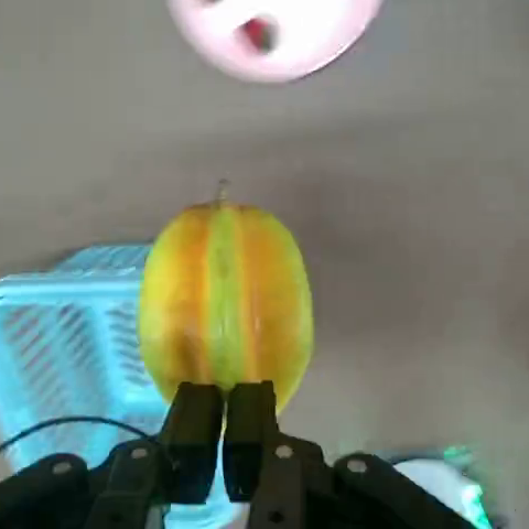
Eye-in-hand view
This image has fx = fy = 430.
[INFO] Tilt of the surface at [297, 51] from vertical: 81°
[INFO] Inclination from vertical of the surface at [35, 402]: 4°
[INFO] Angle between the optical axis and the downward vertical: 25°
